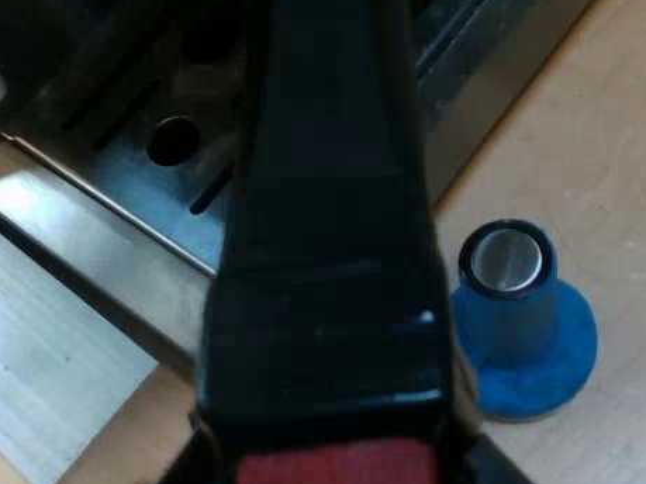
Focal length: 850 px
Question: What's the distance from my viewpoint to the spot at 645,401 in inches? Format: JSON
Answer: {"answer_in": 10.5}

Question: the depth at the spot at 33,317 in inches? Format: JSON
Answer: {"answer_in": 10.7}

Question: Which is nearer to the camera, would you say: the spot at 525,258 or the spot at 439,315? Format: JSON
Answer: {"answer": "spot at 439,315"}

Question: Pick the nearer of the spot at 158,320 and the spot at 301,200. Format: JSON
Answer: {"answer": "spot at 301,200"}

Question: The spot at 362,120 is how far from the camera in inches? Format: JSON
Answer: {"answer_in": 3.8}

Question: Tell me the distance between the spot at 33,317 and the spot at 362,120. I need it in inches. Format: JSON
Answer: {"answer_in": 8.1}

